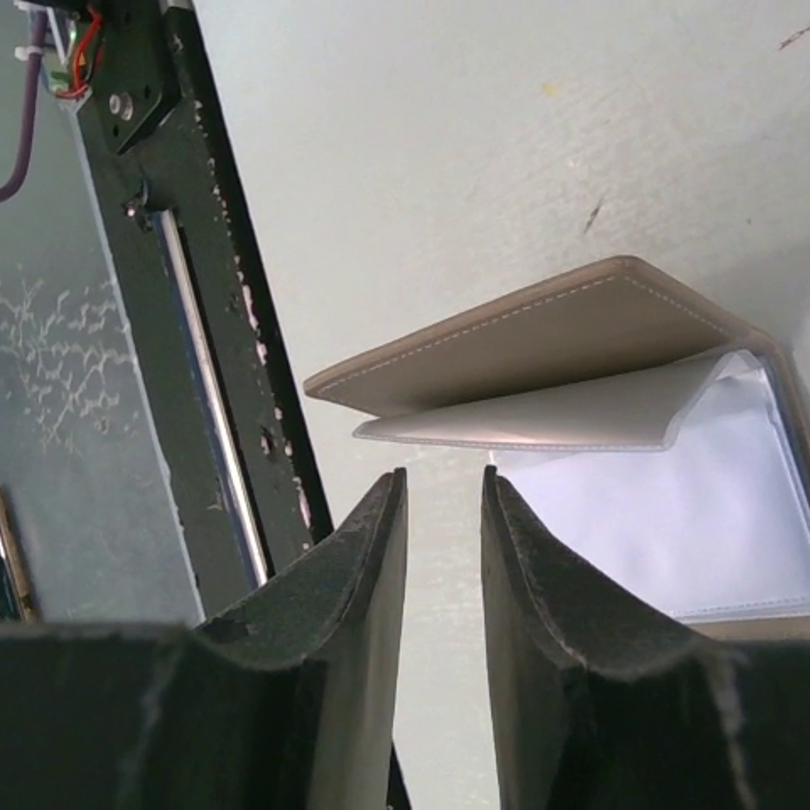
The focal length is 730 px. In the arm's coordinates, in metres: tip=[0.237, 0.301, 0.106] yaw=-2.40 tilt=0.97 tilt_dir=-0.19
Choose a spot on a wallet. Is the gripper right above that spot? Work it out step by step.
Wallet: pixel (599, 378)
Spot straight below the gripper: (649, 421)
Offset right in the picture ≈ 0.008 m, ignoring height (the point only appears left of the landing spot because of the viewpoint)
Offset up in the picture ≈ 0.019 m
Picture right, in the arm's axes = (cos(yaw), sin(yaw)) = (cos(-2.40), sin(-2.40)) = (-0.737, -0.675)
Picture up, in the arm's axes = (-sin(yaw), cos(yaw)) = (0.675, -0.737)
Move = offset right × picture right + offset up × picture up = 0.008 × (-0.737, -0.675) + 0.019 × (0.675, -0.737) = (0.007, -0.019) m
Target = tip + move = (0.237, 0.301) + (0.007, -0.019) = (0.244, 0.282) m
Distance to move = √(0.007² + (-0.019)²) = 0.02025 m
Lined up (within 0.02 m)? 0.02025 ≥ 0.02, so no
